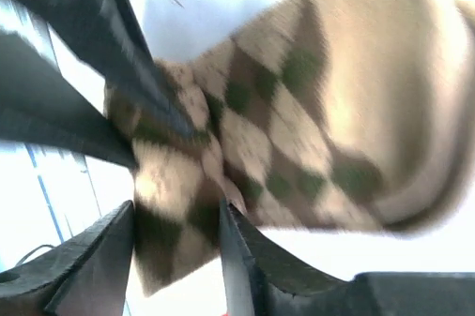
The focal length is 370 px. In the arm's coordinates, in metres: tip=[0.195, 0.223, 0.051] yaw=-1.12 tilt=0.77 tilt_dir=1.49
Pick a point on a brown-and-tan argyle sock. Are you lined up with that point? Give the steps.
Brown-and-tan argyle sock: at (326, 110)
Going straight down, the gripper lands at: (175, 209)
Gap right in the picture: about 0.043 m
Gap up in the picture: about 0.046 m
Picture right, in the arm's axes = (cos(yaw), sin(yaw)) = (cos(-1.12), sin(-1.12)) = (0.436, -0.900)
Picture up, in the arm's axes = (-sin(yaw), cos(yaw)) = (0.900, 0.436)
Move = gap right * picture right + gap up * picture up = 0.043 * (0.436, -0.900) + 0.046 * (0.900, 0.436) = (0.060, -0.019) m
Target = tip + move = (0.195, 0.223) + (0.060, -0.019) = (0.255, 0.204) m
Distance to move = sqrt(0.060^2 + (-0.019)^2) = 0.063 m
Lined up (within 0.02 m)? 0.063 >= 0.02, so no
